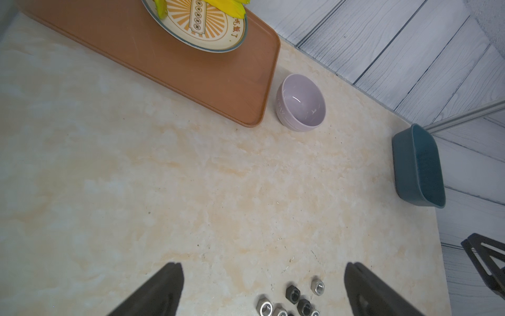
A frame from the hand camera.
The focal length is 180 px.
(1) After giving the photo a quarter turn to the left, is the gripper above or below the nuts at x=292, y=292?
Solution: Below.
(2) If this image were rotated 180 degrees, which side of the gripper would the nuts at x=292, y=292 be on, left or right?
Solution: Left.
